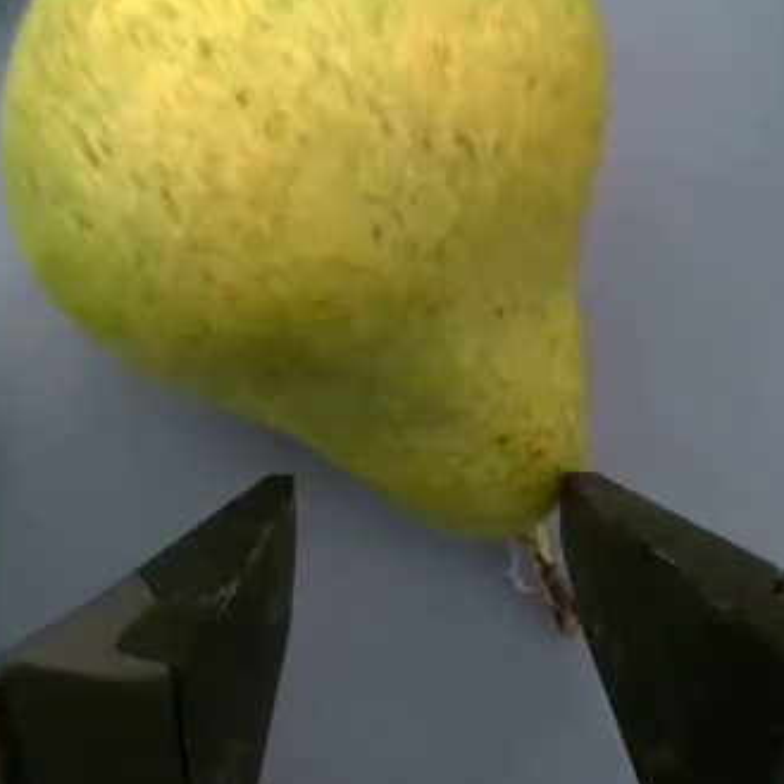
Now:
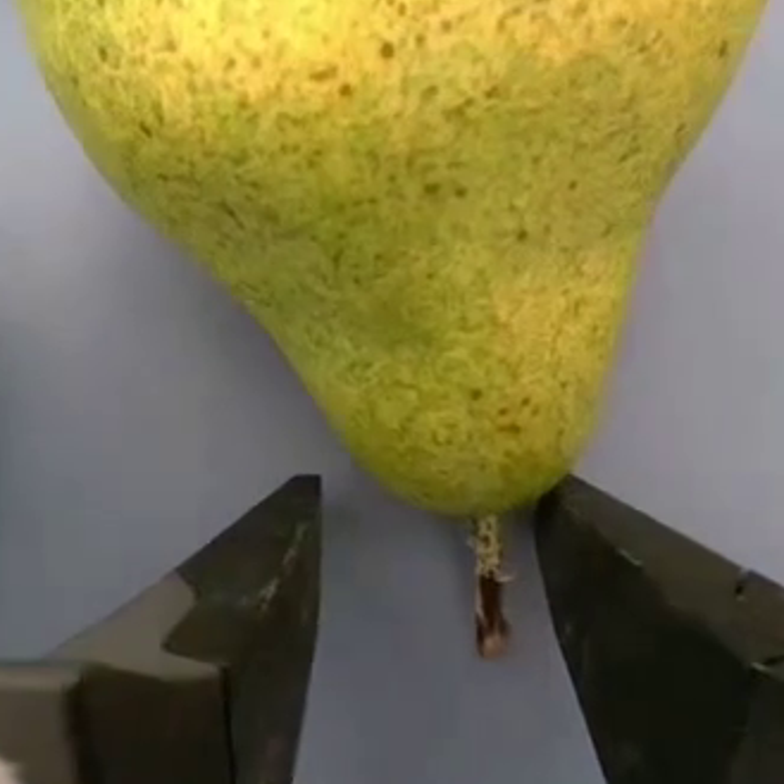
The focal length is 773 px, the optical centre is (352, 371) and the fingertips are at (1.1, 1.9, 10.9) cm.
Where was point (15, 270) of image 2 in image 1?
[2, 345]
